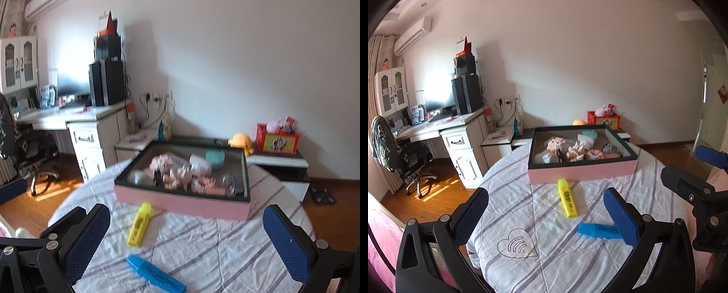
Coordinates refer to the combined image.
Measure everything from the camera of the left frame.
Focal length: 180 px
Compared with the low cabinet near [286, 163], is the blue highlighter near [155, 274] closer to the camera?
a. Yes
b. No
a. Yes
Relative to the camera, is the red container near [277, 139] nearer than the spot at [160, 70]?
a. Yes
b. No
a. Yes
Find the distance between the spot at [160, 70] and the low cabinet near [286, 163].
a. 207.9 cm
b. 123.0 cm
b. 123.0 cm
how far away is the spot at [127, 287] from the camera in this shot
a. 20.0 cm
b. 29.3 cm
a. 20.0 cm
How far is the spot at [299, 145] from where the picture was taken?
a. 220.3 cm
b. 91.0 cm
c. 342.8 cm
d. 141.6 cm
d. 141.6 cm
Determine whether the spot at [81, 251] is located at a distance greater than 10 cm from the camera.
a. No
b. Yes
a. No
